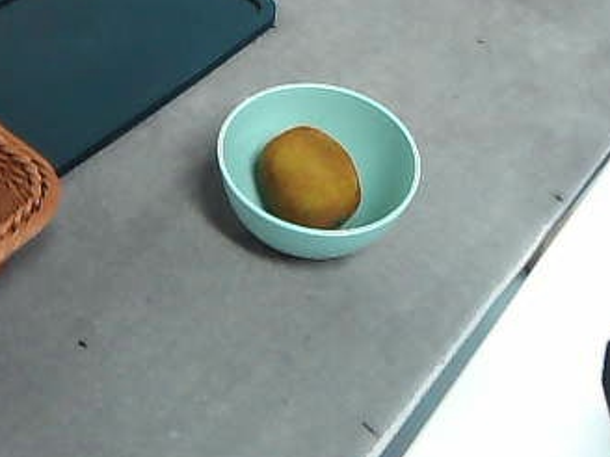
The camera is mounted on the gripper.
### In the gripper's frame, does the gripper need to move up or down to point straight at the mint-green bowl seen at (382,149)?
down

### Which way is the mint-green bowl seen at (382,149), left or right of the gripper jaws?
right

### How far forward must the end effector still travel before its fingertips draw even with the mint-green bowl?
around 39.3 cm

